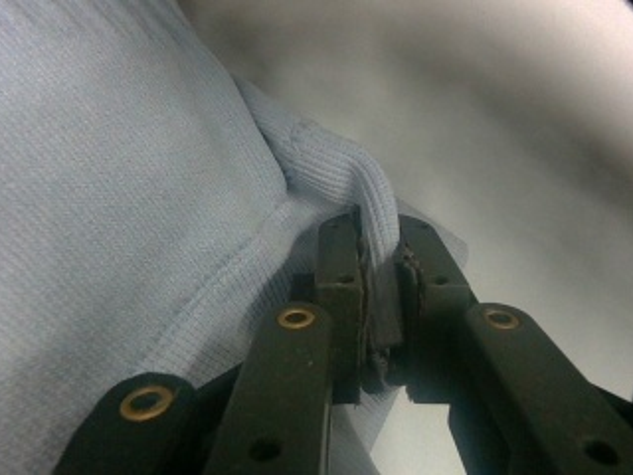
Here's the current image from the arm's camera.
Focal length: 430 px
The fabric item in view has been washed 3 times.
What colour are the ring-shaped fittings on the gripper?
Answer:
Gold
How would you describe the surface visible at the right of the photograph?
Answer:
A plain, pale surface
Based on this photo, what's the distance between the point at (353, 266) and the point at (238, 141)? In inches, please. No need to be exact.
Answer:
Around 2 in
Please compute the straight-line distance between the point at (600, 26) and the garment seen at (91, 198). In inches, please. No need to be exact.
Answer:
Around 9 in
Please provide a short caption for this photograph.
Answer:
Robot gripper pinching folded fabric
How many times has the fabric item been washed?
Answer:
3 times
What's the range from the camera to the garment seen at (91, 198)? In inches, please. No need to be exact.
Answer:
Around 4 in
